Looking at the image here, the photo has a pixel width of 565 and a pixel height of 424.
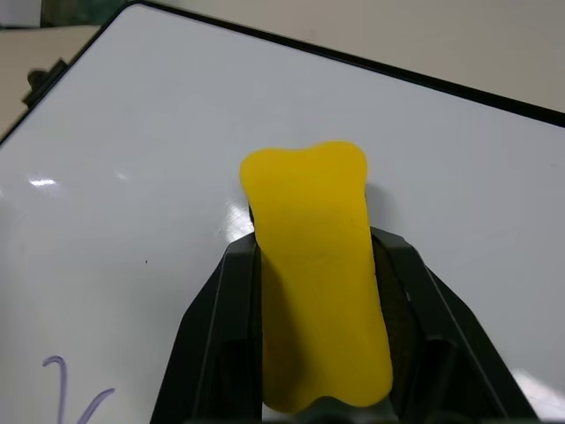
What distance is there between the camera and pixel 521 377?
8.9cm

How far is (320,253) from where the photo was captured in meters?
0.086

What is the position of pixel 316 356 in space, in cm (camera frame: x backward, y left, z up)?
(-8.0, -0.9, -3.3)

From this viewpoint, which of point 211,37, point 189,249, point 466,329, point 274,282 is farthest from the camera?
point 211,37

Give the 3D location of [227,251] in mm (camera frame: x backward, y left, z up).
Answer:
(-88, 13, -10)

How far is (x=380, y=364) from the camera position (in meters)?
0.077

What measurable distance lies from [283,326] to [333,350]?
1.3cm

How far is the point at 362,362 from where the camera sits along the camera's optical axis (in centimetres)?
7.8

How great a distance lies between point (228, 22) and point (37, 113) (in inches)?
4.37

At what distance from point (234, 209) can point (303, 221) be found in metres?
0.045

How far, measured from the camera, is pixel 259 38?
15.7 cm

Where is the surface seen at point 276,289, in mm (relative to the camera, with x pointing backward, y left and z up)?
(-86, 0, -19)

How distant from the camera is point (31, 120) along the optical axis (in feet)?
0.593

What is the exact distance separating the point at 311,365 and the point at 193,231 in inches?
2.68

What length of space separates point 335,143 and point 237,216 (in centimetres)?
4.7

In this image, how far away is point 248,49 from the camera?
15.5cm

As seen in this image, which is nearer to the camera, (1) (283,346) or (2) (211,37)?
(1) (283,346)

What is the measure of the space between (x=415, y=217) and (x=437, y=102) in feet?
0.141

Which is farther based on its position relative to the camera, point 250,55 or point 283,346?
point 250,55

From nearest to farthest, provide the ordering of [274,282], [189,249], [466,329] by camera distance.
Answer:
1. [466,329]
2. [274,282]
3. [189,249]

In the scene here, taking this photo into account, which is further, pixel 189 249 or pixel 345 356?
pixel 189 249

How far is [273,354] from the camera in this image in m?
0.082

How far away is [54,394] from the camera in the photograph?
4.66 inches
